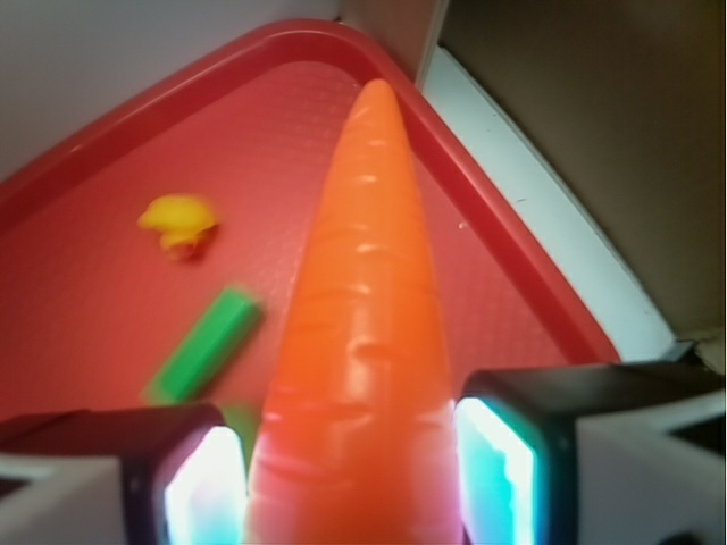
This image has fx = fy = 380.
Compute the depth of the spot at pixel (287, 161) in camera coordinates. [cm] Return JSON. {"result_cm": 20.5}
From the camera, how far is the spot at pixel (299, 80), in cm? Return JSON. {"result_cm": 21.4}
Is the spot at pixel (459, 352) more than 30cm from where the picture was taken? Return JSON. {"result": false}
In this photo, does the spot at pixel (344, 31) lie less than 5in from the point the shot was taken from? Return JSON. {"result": false}
